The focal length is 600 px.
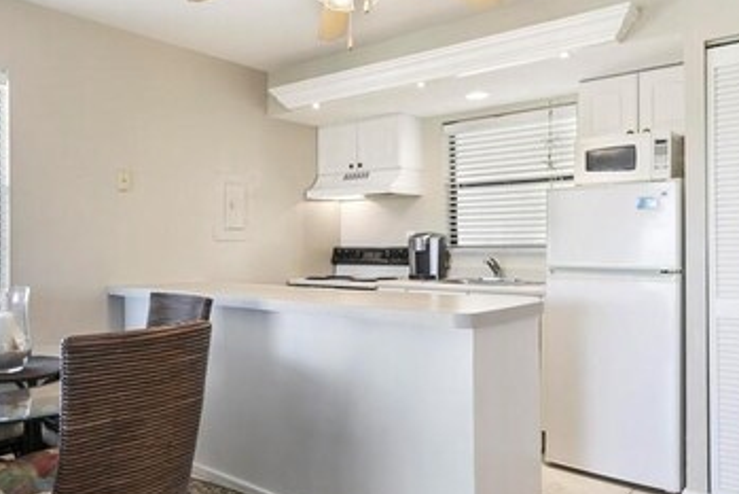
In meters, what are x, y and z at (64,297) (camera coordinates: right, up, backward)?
(-1.77, -0.30, -3.26)

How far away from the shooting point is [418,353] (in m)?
2.43

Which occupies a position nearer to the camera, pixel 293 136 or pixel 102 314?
pixel 102 314

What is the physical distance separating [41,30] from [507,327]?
9.53 ft

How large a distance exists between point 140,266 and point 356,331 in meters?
1.82

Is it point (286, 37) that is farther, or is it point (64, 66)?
point (286, 37)

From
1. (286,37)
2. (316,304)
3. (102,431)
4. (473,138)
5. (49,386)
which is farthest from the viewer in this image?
(473,138)

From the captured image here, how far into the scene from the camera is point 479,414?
2333mm

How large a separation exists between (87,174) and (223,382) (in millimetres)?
1496

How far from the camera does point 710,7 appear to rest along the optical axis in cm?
312

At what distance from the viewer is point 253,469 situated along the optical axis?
3.00 meters

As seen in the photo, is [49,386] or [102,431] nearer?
[102,431]

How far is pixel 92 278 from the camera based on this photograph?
3.42 m

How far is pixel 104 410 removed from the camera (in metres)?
1.38

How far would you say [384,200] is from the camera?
5173 millimetres

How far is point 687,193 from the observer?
10.5 ft

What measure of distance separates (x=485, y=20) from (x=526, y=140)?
42.7 inches

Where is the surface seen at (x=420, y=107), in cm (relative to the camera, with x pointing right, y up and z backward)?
(34, 102, -449)

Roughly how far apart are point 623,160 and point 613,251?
472mm

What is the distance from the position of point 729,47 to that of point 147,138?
124 inches

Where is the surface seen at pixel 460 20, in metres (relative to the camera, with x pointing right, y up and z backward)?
(0.51, 1.36, -3.73)

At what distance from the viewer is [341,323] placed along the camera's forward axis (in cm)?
264

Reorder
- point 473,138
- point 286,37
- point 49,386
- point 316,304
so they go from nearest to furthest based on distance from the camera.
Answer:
point 49,386, point 316,304, point 286,37, point 473,138
